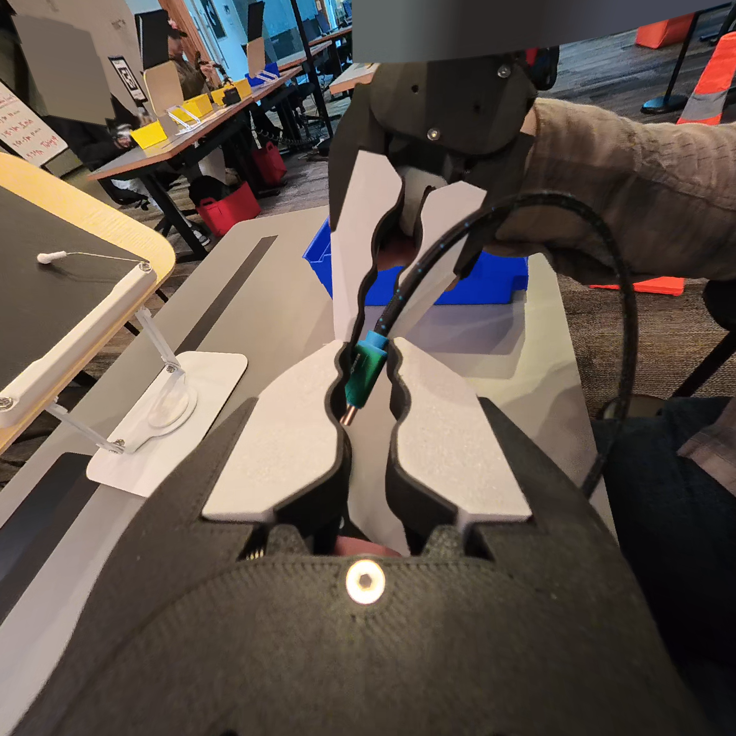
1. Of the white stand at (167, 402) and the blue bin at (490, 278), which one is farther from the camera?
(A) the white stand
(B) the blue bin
(A)
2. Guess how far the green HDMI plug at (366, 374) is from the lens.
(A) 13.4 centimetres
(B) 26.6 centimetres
(A)
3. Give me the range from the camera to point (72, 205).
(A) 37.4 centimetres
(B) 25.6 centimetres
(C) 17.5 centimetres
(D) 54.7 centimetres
(A)
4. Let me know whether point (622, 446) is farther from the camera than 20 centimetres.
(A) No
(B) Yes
(B)
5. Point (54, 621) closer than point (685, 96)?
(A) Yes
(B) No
(A)
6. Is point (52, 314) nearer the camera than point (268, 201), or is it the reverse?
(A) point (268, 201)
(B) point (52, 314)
(B)
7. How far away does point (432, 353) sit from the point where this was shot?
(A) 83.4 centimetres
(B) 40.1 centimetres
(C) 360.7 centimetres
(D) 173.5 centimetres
(B)
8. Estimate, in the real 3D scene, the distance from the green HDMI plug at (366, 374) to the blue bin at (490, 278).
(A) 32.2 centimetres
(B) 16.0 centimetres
(A)
